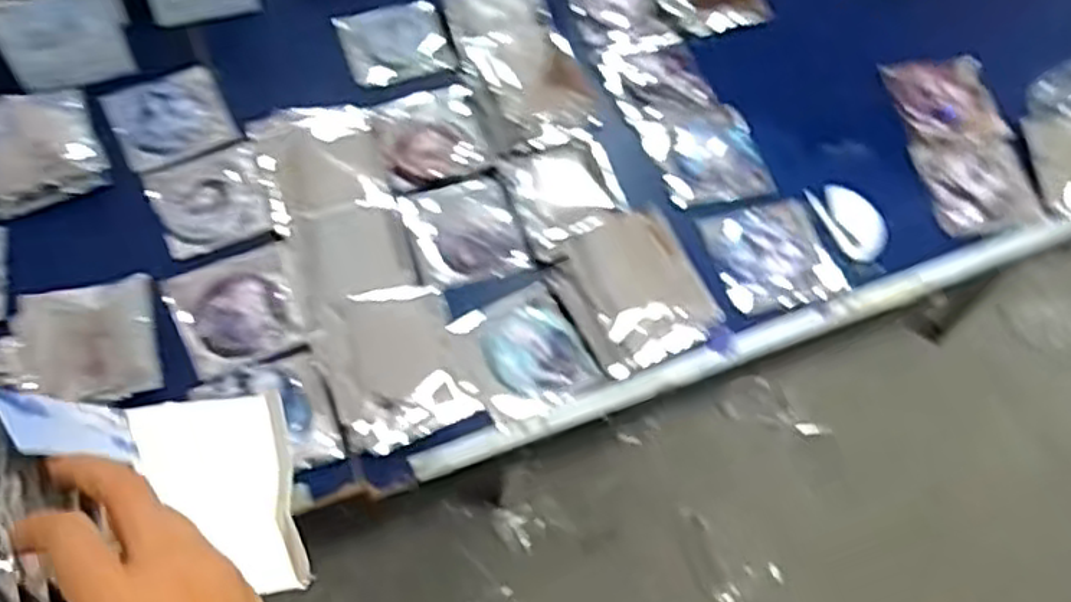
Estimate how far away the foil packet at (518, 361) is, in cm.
68.8
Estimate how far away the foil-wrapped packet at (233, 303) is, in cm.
69.9
